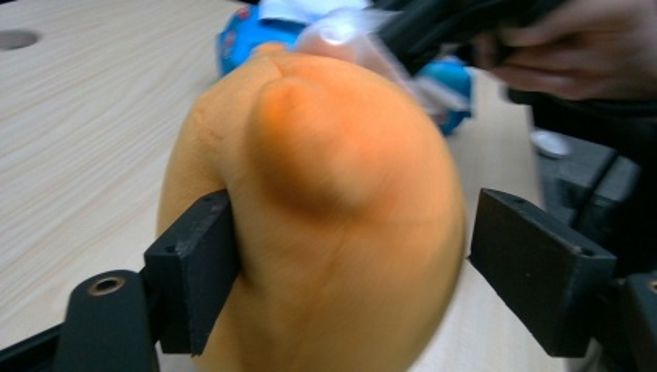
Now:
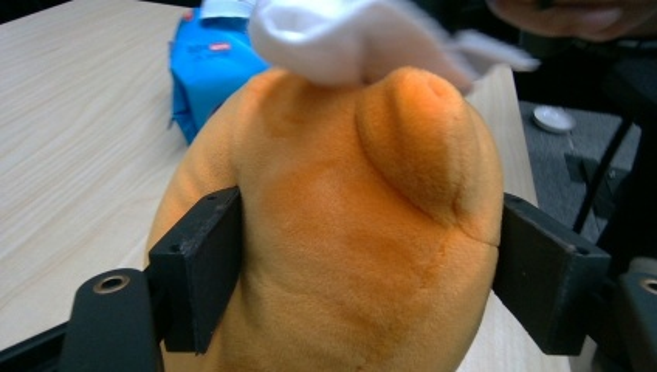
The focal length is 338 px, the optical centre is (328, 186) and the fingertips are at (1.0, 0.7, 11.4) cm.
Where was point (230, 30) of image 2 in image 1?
[285, 31]
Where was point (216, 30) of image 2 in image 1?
[272, 29]
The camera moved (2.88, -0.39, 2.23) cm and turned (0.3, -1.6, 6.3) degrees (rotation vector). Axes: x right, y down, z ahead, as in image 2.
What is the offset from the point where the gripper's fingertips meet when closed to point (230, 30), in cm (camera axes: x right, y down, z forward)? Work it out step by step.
Same point in image 1: (285, 31)
Lens distortion: small
Without the rotation = (285, 31) rotated by (-0.3, 1.6, -6.3) degrees = (278, 39)
Disparity in x = 278 - 230 = 48 px
Pixels from centre = 278 - 328 = -50 px
Depth = (focal length · move right - pixels from centre · move ahead) / disparity = (338 · 2.88 - (-50) · 2.23) / 48 = (973.44 - (-111.5)) / 48 = 1084.94 / 48 = 22.6 cm
Right of the camera = (x - centre x) · depth / focal length = (230 - 328) · 22.6 / 338 = -6.6 cm
Down from the camera = (y - centre y) · depth / focal length = (30 - 186) · 22.6 / 338 = -10.4 cm
Offset = (right, down, depth) - fingertips = (-6.6, -10.4, 22.6) - (1.0, 0.7, 11.4) = (-7.6, -11.1, 11.2) cm
Would the fingertips close on that exact spot? no
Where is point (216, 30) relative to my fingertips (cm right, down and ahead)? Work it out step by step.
Same point in image 1: (272, 29)
Lens distortion: small
Without the rotation = (272, 29) rotated by (-0.3, 1.6, -6.3) degrees = (265, 38)
Disparity in x = 265 - 216 = 49 px
Pixels from centre = 265 - 328 = -63 px
Depth = (focal length · move right - pixels from centre · move ahead) / disparity = (338 · 2.88 - (-63) · 2.23) / 49 = (973.44 - (-140.49)) / 49 = 1113.93 / 49 = 22.7 cm
Right of the camera = (x - centre x) · depth / focal length = (216 - 328) · 22.7 / 338 = -7.5 cm
Down from the camera = (y - centre y) · depth / focal length = (30 - 186) · 22.7 / 338 = -10.5 cm
Offset = (right, down, depth) - fingertips = (-7.5, -10.5, 22.7) - (1.0, 0.7, 11.4) = (-8.5, -11.2, 11.3) cm
Would the fingertips close on that exact spot? no
